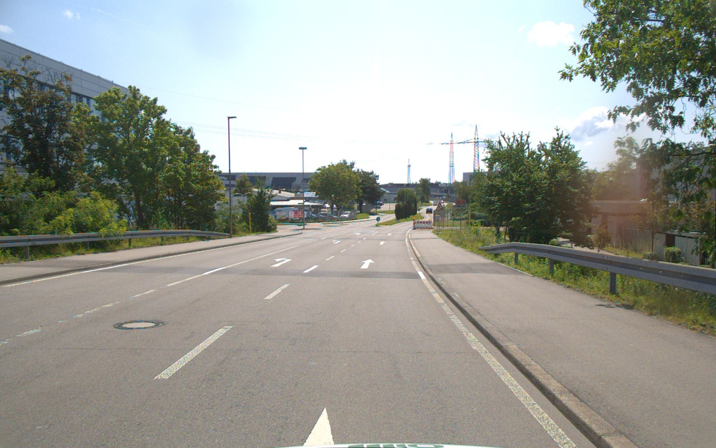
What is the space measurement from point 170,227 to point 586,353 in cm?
3203

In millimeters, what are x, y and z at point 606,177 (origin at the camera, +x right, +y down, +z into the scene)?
(5684, -962, 14084)

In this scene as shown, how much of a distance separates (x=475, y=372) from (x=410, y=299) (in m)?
5.66

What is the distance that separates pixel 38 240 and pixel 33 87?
842 cm

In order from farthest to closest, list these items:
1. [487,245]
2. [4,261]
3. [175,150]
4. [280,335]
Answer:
[175,150] > [487,245] > [4,261] > [280,335]

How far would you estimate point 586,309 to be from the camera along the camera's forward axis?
30.7 ft

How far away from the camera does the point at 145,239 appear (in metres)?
30.3

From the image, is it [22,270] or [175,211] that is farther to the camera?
[175,211]

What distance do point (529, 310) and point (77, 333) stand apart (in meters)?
6.60

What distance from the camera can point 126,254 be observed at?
76.4ft

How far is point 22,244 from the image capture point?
19.0 metres

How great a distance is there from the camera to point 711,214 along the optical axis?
14138 mm

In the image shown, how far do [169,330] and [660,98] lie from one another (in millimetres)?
12713

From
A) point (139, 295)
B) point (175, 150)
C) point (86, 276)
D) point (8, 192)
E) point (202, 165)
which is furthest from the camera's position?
point (202, 165)

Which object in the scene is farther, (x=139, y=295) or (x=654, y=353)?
(x=139, y=295)

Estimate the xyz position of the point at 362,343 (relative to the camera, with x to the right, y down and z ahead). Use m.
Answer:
(-0.02, 1.46, 7.53)

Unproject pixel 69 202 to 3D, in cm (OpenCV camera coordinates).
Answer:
(-1140, -68, 2333)

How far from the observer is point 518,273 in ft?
51.6

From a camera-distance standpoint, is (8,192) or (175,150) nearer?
(8,192)

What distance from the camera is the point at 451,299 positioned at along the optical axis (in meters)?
11.8

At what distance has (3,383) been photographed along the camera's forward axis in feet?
18.4

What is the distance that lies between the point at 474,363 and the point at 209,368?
9.15 feet

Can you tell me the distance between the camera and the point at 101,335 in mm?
7901
